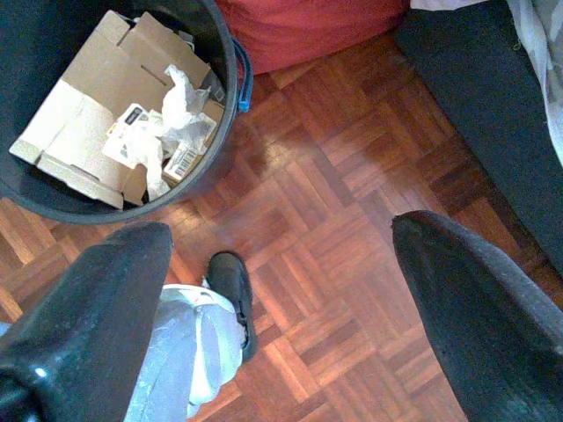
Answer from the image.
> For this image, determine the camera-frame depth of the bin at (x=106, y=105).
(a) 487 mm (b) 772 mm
(a) 487 mm
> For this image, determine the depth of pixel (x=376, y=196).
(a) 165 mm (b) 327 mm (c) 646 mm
(c) 646 mm
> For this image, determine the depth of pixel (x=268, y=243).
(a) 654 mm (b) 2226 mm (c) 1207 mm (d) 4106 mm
(a) 654 mm
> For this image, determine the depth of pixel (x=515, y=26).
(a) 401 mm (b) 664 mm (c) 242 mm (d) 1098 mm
(a) 401 mm
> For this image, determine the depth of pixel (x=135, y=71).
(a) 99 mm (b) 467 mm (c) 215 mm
(b) 467 mm
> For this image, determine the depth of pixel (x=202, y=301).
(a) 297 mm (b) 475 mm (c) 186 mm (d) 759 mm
(a) 297 mm
